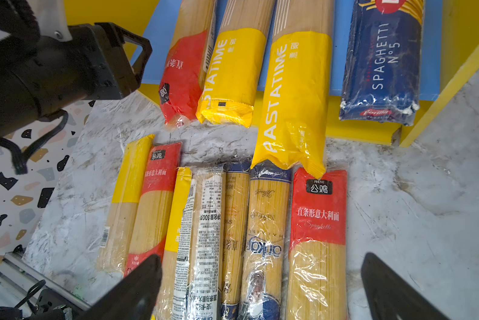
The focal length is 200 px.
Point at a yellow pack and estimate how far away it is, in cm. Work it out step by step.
Location: (293, 118)
Edges: (288, 168), (311, 31)
Size in the image = sqrt((311 - 288)^2 + (168 - 31)^2) = 139 px
Physical size: about 15.3 cm
Distance = focal length * physical size / size in the image = 200 * 15.3 / 139 = 22.0 cm
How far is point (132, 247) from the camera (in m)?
0.397
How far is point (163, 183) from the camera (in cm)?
42.2
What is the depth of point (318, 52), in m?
0.231
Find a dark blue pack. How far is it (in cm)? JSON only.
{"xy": [380, 97], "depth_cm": 18.2}
